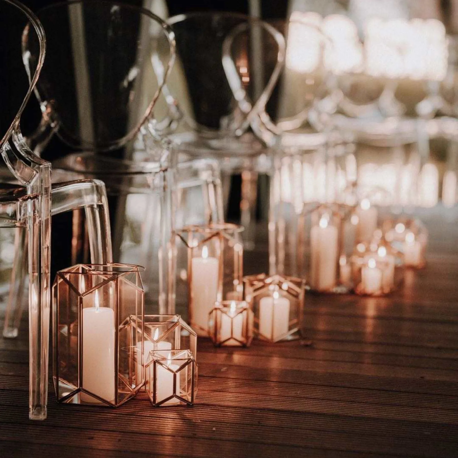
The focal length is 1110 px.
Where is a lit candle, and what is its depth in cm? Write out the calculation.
Position in the image: (98, 352)
Edge pixels: (97, 290), (99, 401)
Size in pixels = sqrt((99 - 97)**2 + (401 - 290)**2) = 111 px
True size ~ 21.5 cm
Depth = focal length * true size / size in pixels = 1110 * 21.5 / 111 = 215.0 cm
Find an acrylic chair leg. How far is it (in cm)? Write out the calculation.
Position in the image: (38, 308)
Edge pixels: (38, 418), (43, 196)
Size in pixels = sqrt((43 - 38)**2 + (418 - 196)**2) = 222 px
True size ~ 42.0 cm
Depth = focal length * true size / size in pixels = 1110 * 42.0 / 222 = 210.0 cm
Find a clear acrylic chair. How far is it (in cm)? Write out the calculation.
Position in the image: (222, 93)
Edge pixels: (218, 12), (247, 243)
Size in pixels = sqrt((247 - 218)**2 + (243 - 12)**2) = 233 px
True size ~ 72.9 cm
Depth = focal length * true size / size in pixels = 1110 * 72.9 / 233 = 347.3 cm
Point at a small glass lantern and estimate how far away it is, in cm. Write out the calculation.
Position in the image: (96, 332)
Edge pixels: (92, 404), (101, 265)
Size in pixels = sqrt((101 - 92)**2 + (404 - 265)**2) = 139 px
True size ~ 27.1 cm
Depth = focal length * true size / size in pixels = 1110 * 27.1 / 139 = 216.4 cm
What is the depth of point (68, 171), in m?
2.723
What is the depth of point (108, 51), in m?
2.780
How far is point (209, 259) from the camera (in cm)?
268.3
